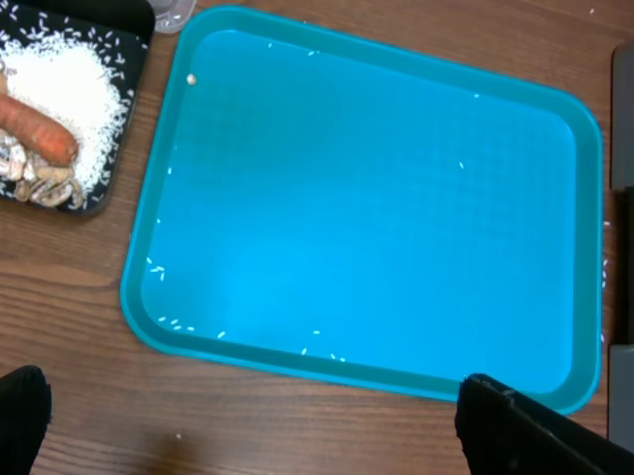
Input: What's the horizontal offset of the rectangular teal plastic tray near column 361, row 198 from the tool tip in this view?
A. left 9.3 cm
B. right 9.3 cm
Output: B
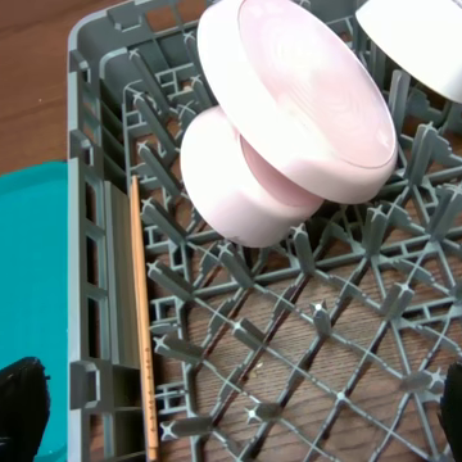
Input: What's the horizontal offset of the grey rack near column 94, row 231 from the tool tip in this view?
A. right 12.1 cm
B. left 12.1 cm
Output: B
